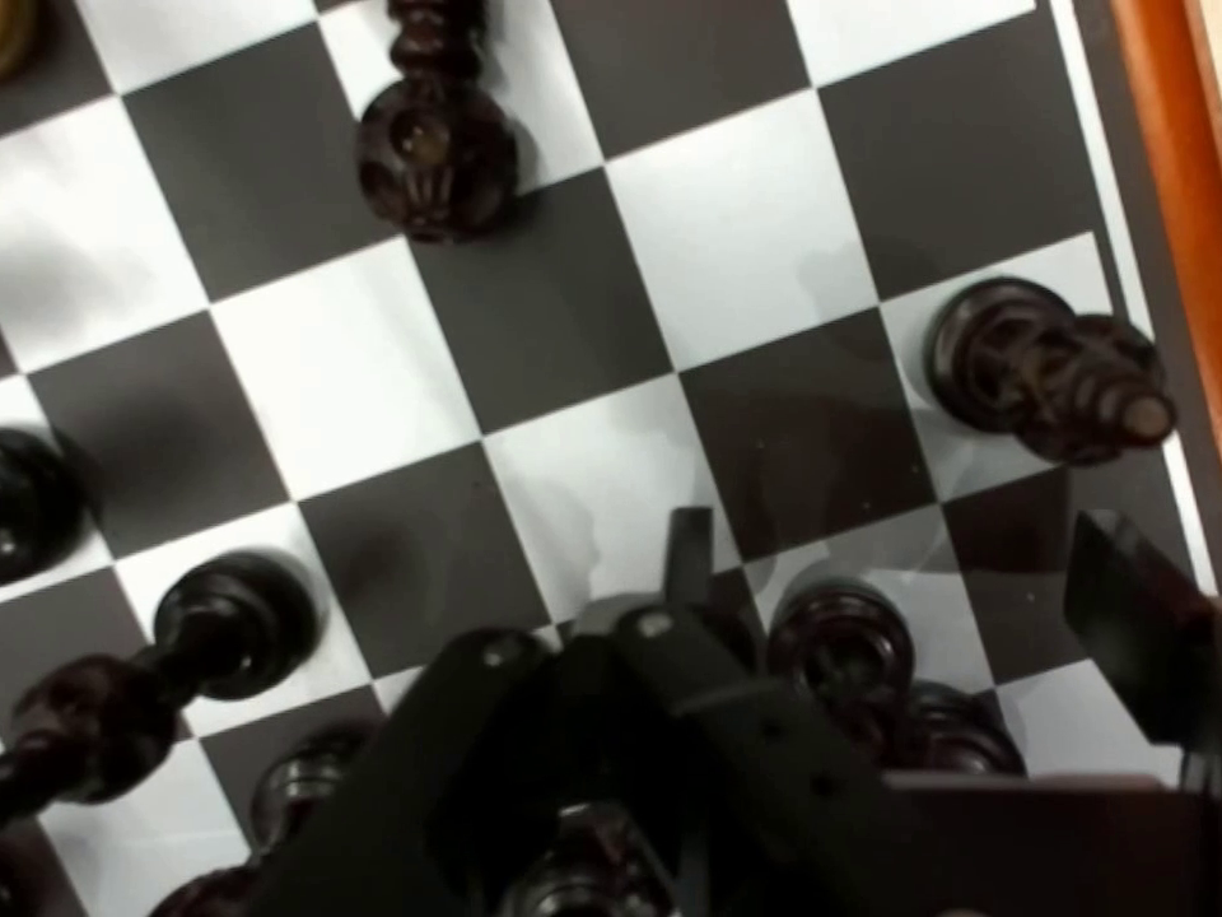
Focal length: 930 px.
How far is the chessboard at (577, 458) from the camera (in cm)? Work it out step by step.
Physical span ≈ 22.0 cm
Edge pixels: (66, 458), (1220, 458)
Span in the image = 1220 − 66 = 1154 px
Distance = focal length × physical span / span in the image = 930 × 22.0 / 1154 = 17.7 cm
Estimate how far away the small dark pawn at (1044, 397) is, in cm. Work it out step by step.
Physical span ≈ 1.8 cm
Edge pixels: (1025, 444), (1078, 316)
Span in the image = √((1078 − 1025)² + (444 − 316)²) = 139 px
Distance = focal length × physical span / span in the image = 930 × 1.8 / 139 = 12.0 cm
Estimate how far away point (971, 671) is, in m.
0.18
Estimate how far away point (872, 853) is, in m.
0.07
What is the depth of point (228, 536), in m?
0.18
